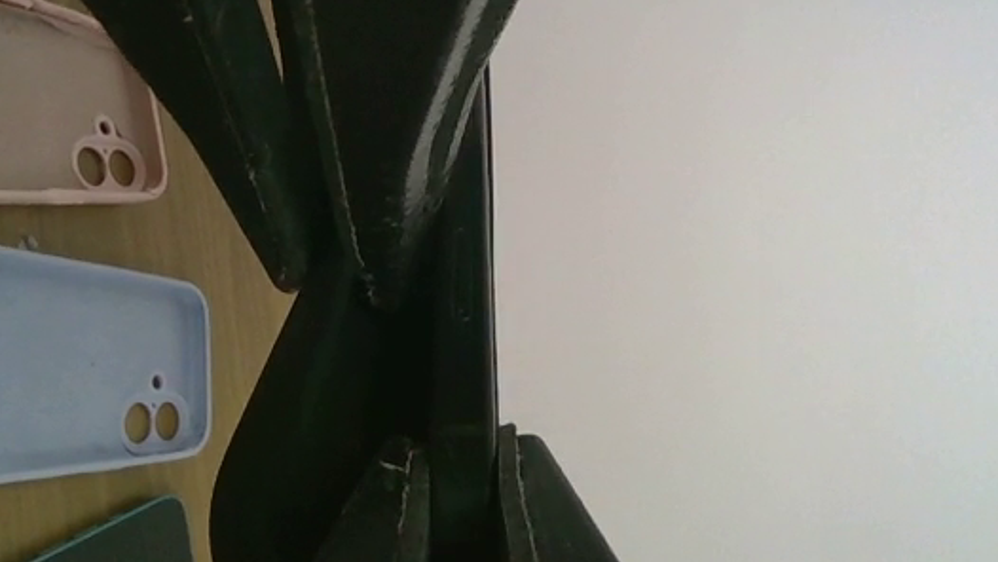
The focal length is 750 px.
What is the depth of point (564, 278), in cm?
49.7
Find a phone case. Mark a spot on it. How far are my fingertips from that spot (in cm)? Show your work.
Where the fingertips would meet: at (462, 478), depth ~ 9.6 cm
Phone case: at (6, 363), depth ~ 24.7 cm
Ahead = object depth - fingertip depth = 24.7 - 9.6 = 15.1 cm
Right of the fingertips ~ -15.2 cm
Down from the fingertips ~ 1.4 cm
Straight-line distance = sqrt(ahead**2 + right**2 + down**2) = sqrt(15.1**2 + (-15.2)**2 + 1.4**2) = 21.5 cm
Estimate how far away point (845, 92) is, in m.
0.44
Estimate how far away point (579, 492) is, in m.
0.49
